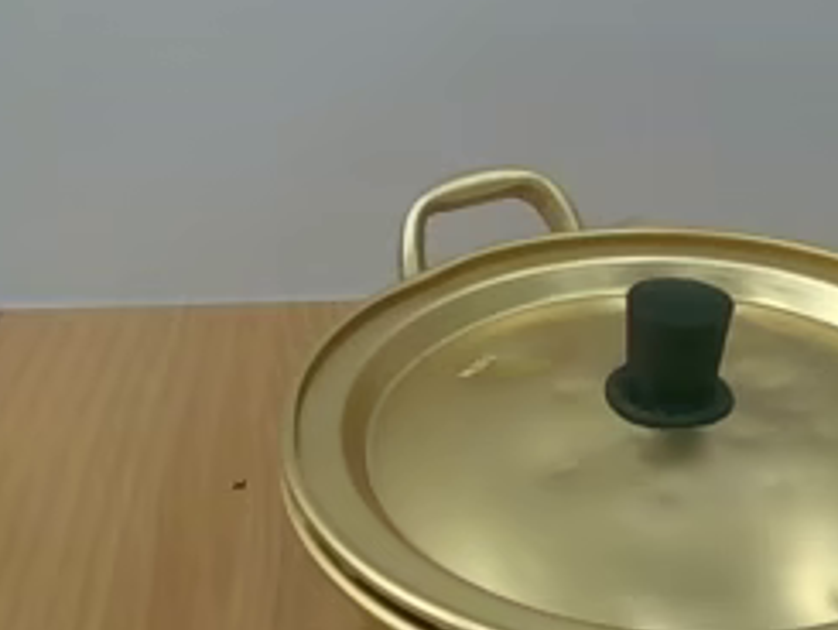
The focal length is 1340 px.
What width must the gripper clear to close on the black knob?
approx. 0.021 metres
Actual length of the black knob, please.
approx. 0.031 metres
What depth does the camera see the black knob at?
approx. 0.273 metres
